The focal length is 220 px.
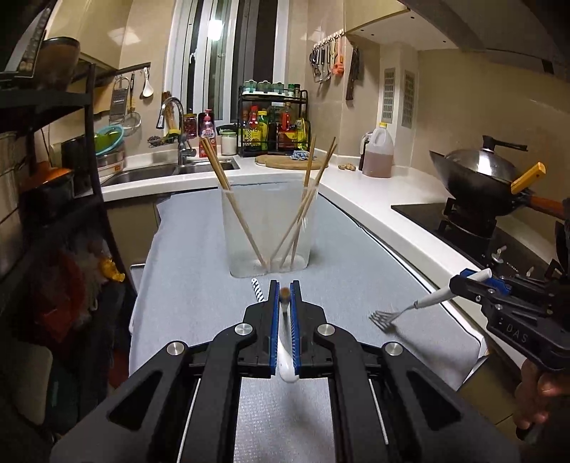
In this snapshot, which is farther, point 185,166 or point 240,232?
point 185,166

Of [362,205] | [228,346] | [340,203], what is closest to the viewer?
[228,346]

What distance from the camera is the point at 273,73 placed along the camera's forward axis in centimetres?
116.6

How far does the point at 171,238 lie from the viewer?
1.511 feet

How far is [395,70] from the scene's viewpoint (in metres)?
0.73

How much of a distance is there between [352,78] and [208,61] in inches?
35.84

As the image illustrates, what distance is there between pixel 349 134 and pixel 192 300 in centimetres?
96.8

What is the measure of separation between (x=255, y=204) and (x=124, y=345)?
0.79 meters

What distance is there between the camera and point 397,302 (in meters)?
0.32

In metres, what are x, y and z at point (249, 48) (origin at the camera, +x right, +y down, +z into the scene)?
(-0.234, -1.187, 1.041)

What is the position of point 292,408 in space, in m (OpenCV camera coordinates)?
(0.008, 0.185, 0.173)

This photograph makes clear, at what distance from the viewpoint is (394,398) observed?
42 millimetres

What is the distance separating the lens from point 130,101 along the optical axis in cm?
87.9

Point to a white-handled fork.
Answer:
(409, 308)

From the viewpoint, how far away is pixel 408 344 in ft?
0.79

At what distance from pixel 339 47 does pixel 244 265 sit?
1.06m

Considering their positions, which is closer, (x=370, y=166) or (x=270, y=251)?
(x=270, y=251)

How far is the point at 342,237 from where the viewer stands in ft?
1.62
